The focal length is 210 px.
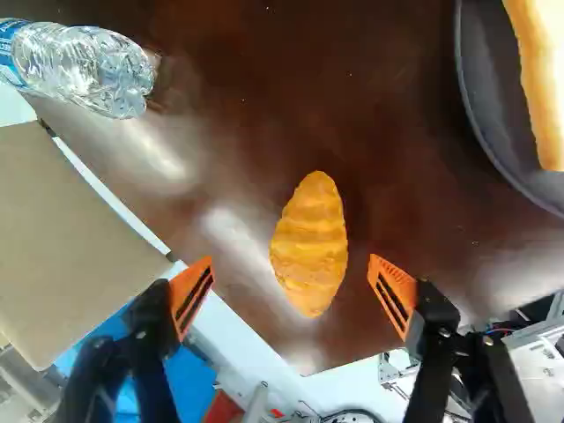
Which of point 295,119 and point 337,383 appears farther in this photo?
point 337,383

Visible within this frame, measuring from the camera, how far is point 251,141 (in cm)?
18.0

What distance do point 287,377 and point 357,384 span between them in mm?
522

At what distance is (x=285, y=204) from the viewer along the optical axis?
0.193 metres

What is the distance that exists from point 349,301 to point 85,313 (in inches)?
18.70

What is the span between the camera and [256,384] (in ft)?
5.809

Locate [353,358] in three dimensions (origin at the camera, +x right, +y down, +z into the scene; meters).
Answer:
(0.073, 0.162, 0.243)

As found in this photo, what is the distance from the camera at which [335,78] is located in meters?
0.145

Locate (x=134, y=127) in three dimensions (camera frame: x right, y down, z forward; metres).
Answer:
(-0.158, -0.093, 0.210)

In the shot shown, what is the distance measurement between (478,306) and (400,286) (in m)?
0.102

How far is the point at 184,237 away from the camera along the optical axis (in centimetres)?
24.5

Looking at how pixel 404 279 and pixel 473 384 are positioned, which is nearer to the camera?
pixel 473 384

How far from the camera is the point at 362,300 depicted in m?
0.208

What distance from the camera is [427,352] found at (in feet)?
0.323

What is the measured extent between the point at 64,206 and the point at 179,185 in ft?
1.329

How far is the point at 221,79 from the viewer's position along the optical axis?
0.168m

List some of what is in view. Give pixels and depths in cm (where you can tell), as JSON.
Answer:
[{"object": "blue label", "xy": [8, 51]}, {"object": "dark round plate", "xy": [493, 98], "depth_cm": 12.0}]

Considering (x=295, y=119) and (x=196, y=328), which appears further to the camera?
(x=196, y=328)
